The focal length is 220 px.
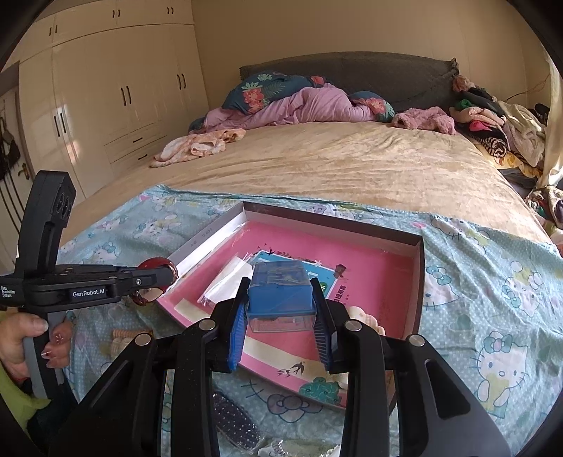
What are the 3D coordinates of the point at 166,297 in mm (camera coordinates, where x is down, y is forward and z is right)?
(92, 259, -156)

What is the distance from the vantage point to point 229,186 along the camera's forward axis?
542mm

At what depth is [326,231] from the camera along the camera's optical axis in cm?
31.3

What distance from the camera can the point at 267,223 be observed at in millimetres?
363

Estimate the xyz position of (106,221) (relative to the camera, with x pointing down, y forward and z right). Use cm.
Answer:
(-2.9, 50.0, -52.6)

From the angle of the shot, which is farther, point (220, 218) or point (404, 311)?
point (220, 218)

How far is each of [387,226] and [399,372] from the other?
0.30 m

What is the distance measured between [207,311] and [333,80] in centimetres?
199.9

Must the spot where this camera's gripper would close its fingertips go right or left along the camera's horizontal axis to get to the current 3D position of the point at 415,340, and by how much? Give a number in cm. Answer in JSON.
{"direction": "right", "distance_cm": 5.2}

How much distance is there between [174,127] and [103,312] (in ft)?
8.42

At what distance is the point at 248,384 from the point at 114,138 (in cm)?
236.2

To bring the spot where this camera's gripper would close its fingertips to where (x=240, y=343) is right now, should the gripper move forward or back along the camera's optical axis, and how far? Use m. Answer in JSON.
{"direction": "back", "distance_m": 0.046}

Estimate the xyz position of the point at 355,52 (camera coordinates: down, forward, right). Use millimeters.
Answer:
(-1624, 1373, 687)

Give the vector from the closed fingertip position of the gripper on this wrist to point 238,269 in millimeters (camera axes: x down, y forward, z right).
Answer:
(12, 134, -52)

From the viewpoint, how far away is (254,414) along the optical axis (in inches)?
5.43

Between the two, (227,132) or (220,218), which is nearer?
(220,218)

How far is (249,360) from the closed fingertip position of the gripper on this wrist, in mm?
108

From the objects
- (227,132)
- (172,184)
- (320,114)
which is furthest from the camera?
(320,114)

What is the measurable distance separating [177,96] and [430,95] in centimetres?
267.4

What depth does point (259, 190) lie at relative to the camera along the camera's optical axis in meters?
0.50

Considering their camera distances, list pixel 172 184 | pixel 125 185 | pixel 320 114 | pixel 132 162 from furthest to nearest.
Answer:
pixel 132 162 > pixel 320 114 > pixel 125 185 > pixel 172 184

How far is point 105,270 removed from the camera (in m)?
0.17

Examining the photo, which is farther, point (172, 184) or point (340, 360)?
point (172, 184)

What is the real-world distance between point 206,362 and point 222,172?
0.63m

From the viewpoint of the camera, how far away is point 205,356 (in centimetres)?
6.2

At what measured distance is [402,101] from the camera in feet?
4.36

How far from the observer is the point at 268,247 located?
322 millimetres
